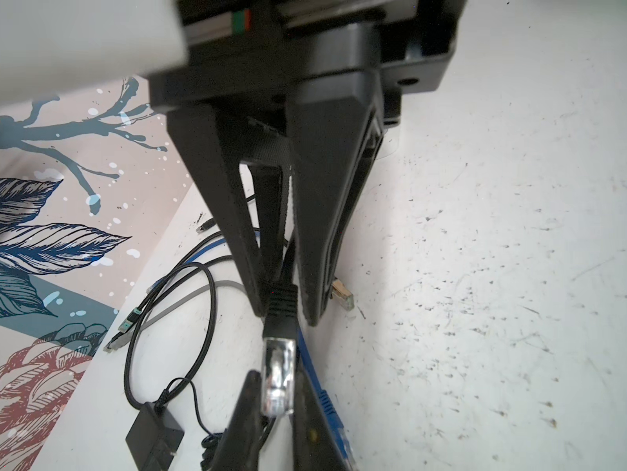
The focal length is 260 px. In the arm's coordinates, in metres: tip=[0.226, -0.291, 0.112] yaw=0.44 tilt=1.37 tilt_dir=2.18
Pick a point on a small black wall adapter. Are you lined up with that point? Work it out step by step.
Small black wall adapter: at (155, 435)
Spot straight below the gripper: (388, 441)
Error right in the picture ≈ -0.194 m
Error up in the picture ≈ 0.026 m
Picture right, in the arm's axes = (cos(yaw), sin(yaw)) = (cos(0.44), sin(0.44)) = (0.905, 0.426)
Picture up, in the arm's axes = (-sin(yaw), cos(yaw)) = (-0.426, 0.905)
Move = error right · picture right + error up · picture up = -0.194 · (0.905, 0.426) + 0.026 · (-0.426, 0.905) = (-0.187, -0.059) m
Target = tip + move = (0.226, -0.291) + (-0.187, -0.059) = (0.039, -0.350) m
Length of the move = √((-0.187)² + (-0.059)²) = 0.196 m
Lined up (within 0.02 m)? 0.196 ≥ 0.02, so no
